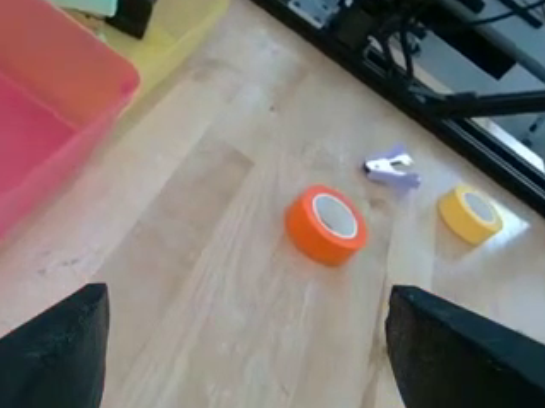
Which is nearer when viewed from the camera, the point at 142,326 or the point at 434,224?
the point at 142,326

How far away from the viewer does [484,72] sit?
3.297 feet

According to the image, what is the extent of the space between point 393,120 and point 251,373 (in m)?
0.43

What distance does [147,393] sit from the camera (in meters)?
0.29

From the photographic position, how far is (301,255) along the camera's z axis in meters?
0.43

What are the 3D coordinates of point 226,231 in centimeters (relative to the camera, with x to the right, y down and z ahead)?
(-3.5, 2.0, 40.0)

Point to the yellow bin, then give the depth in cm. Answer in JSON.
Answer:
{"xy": [173, 19], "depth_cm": 50.9}

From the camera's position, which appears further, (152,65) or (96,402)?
(152,65)

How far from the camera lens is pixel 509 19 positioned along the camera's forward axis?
41.84 inches

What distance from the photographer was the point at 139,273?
1.086 feet

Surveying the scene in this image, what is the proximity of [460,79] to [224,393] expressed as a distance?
734mm

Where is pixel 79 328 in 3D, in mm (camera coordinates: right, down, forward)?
(-30, 20, 83)

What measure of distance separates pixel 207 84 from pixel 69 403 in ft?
1.49

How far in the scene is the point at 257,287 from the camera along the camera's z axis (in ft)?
1.25

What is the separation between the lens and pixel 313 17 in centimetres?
70.2

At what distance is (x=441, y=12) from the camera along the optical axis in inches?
37.05

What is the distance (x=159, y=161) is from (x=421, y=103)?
1.345ft

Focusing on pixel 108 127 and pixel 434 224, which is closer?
pixel 108 127
